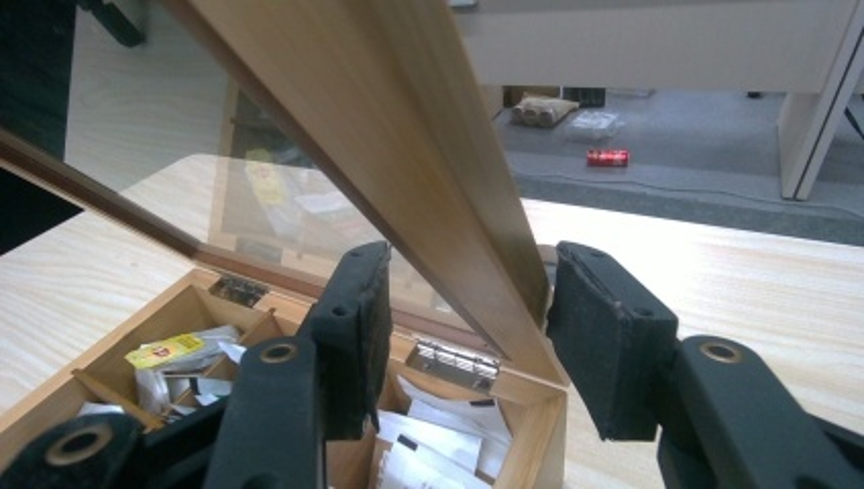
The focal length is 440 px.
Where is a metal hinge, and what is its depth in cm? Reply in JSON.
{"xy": [449, 361], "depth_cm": 18.7}
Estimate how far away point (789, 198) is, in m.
1.311
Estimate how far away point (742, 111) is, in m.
1.768
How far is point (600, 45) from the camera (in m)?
1.322
